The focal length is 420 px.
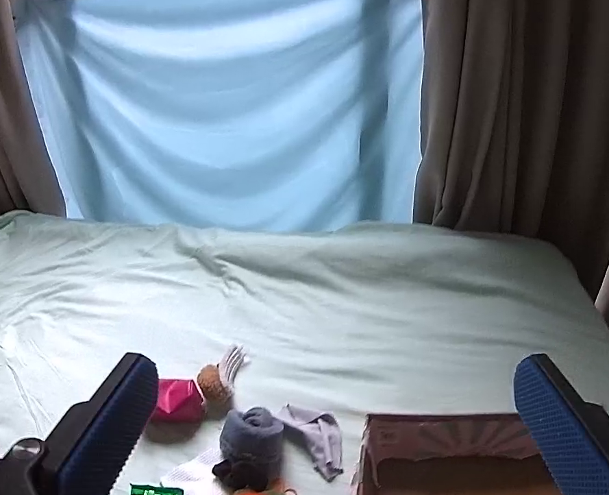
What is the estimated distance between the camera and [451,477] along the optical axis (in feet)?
1.517

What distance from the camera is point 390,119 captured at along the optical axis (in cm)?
104.4

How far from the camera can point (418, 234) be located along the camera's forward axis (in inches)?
34.60

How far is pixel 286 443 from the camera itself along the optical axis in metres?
0.544

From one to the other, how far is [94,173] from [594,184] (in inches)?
57.93

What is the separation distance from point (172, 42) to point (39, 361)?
857 mm

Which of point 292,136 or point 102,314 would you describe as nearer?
point 102,314

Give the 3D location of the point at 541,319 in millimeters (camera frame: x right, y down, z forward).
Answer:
(437, 137, 684)

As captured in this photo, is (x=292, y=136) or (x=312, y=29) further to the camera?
(x=292, y=136)

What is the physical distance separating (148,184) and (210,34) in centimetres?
50.6

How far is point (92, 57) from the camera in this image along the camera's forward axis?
3.464 feet

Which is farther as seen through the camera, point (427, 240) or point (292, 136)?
point (292, 136)

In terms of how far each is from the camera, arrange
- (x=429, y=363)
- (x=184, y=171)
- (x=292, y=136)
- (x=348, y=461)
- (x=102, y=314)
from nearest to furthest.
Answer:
(x=348, y=461)
(x=429, y=363)
(x=102, y=314)
(x=292, y=136)
(x=184, y=171)

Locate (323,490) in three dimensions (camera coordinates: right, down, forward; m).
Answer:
(0.020, 0.314, 0.479)

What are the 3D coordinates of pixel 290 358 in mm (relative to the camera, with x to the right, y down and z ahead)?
(-25, 183, 677)

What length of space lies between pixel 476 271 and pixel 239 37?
0.809 metres

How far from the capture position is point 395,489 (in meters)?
0.460

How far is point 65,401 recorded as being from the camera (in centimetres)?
59.1

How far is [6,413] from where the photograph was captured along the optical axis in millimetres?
555

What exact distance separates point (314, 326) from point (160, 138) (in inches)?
30.33

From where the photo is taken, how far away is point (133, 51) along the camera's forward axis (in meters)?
1.036

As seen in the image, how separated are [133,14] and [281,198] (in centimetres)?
69.9

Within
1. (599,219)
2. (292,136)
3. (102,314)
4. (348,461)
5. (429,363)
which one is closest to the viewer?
(348,461)
